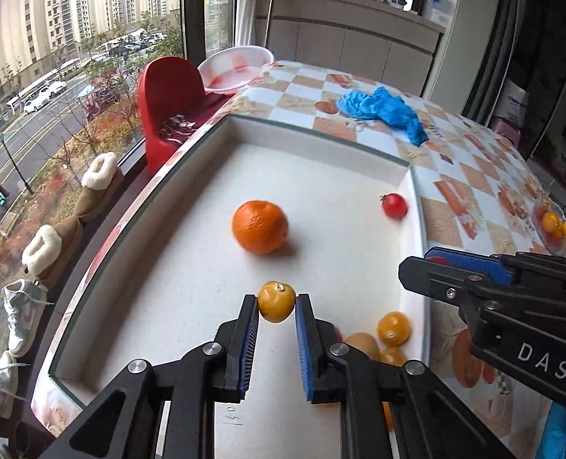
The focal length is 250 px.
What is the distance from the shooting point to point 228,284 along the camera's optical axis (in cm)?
16.3

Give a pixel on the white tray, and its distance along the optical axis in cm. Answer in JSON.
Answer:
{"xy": [316, 138], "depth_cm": 24.6}

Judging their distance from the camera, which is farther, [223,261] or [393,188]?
[393,188]

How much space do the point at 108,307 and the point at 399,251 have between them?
23.6cm

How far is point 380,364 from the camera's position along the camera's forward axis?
0.073 meters

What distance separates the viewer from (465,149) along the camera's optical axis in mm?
366

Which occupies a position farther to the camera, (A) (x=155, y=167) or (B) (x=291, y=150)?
(A) (x=155, y=167)

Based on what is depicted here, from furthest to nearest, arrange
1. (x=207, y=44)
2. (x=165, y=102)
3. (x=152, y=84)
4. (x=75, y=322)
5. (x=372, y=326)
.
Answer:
1. (x=207, y=44)
2. (x=165, y=102)
3. (x=152, y=84)
4. (x=372, y=326)
5. (x=75, y=322)

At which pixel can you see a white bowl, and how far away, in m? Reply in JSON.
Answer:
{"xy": [236, 68], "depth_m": 1.098}

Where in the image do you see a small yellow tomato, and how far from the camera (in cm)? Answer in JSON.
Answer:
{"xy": [276, 301], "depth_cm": 11.3}

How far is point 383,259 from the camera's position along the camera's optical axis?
0.191 metres

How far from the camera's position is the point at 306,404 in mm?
120

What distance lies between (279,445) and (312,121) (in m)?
0.364

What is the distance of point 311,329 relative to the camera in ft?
0.296

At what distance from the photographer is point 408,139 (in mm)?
337

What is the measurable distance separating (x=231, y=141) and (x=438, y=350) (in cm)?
29.0

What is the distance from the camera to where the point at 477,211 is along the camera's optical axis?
0.253 metres

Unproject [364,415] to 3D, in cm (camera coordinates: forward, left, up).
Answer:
(4.9, -2.2, -4.9)

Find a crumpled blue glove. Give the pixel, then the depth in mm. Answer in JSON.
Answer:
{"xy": [382, 112], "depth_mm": 349}

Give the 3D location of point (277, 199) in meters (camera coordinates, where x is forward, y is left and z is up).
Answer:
(0.218, 0.005, 0.027)

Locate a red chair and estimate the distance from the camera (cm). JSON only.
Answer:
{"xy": [168, 98], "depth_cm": 71.3}

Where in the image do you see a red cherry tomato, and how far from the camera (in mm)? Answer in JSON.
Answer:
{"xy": [395, 205], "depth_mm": 210}

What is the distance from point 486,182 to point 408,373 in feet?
1.337
